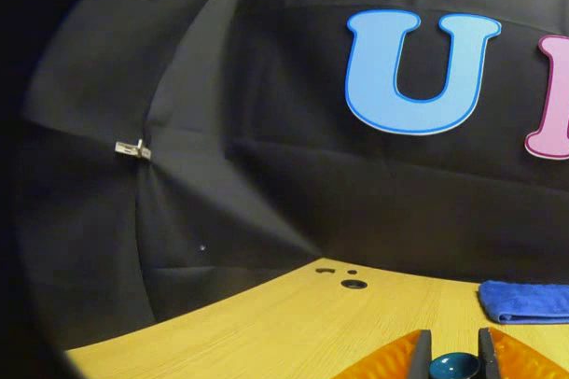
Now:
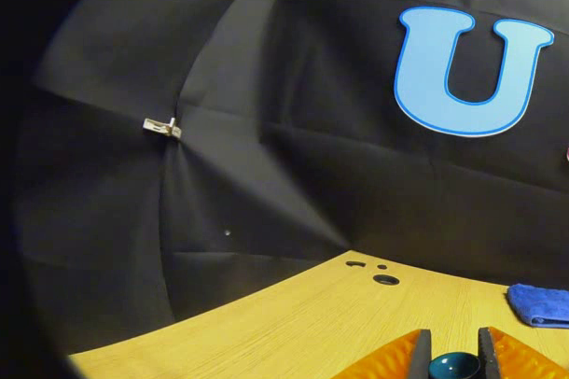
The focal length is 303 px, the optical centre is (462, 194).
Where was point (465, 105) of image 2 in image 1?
[416, 104]
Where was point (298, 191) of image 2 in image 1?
[265, 203]
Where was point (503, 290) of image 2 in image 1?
[474, 288]
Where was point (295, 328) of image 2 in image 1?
[255, 331]
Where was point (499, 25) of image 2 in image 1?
[445, 21]
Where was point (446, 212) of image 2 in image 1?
[408, 212]
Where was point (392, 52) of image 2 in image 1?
[342, 58]
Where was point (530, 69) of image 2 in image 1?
[478, 61]
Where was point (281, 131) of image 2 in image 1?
[244, 145]
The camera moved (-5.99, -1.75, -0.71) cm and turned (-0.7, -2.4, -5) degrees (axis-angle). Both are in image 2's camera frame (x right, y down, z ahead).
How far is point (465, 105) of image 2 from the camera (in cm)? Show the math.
Match in image 1: (416, 104)
Lens distortion: too large to triangulate
Estimated depth ≈ 63.5 cm
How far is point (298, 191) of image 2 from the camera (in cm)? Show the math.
Match in image 1: (265, 203)
Lens distortion: too large to triangulate
Estimated depth ≈ 65.8 cm
